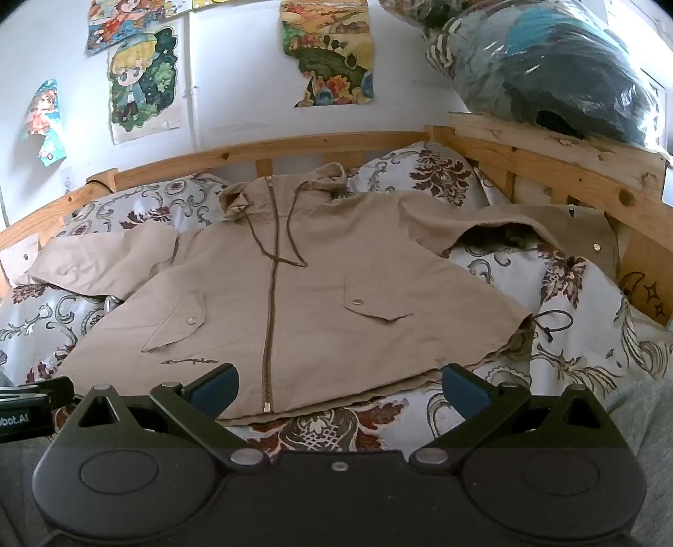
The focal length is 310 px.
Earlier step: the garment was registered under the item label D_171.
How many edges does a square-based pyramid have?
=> A square-based pyramid has eight edges.
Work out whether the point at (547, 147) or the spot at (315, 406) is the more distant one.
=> point at (547, 147)
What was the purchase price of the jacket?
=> The purchase price of the jacket cannot be determined from the photo.
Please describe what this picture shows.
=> A robotic gripper is positioned in front of a beige zippered jacket spread out on patterned fabric, with a wooden rail, wall pictures and a filled plastic bag in the background.
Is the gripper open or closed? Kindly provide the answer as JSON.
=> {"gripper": "open"}
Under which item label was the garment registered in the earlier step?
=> Item label D_171.
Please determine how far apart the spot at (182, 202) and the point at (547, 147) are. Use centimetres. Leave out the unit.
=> 84.8
